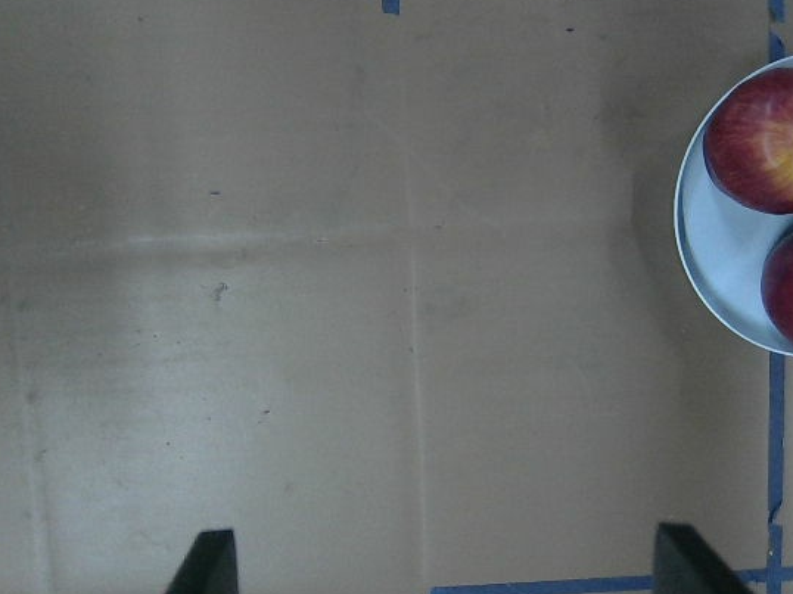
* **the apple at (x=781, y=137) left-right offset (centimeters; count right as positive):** 19.0
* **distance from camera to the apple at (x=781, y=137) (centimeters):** 35.2
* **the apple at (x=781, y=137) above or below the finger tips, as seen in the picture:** above
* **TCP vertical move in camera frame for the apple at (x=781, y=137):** up
